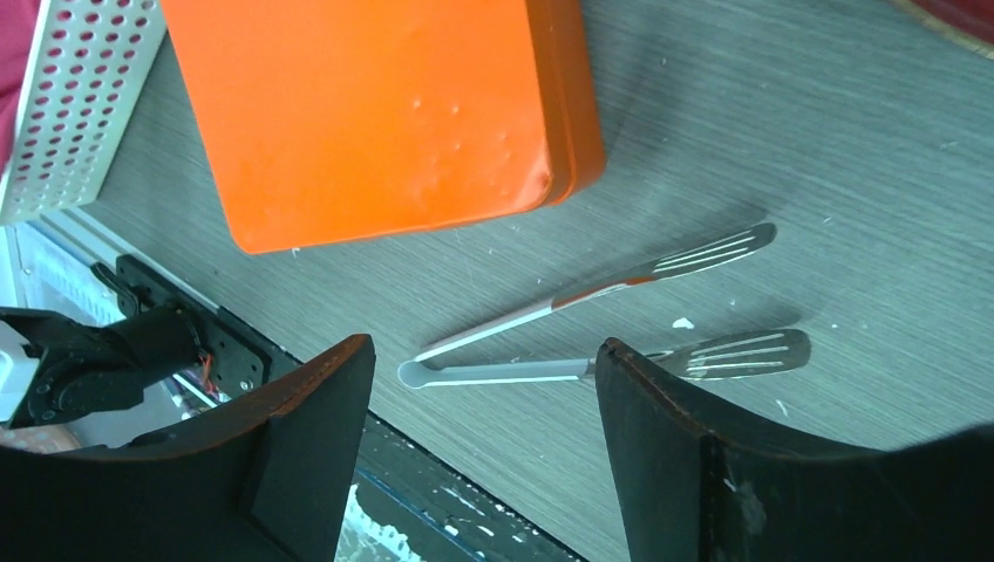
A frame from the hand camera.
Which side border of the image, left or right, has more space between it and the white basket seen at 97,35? Right
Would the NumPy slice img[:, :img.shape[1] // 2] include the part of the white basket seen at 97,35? Yes
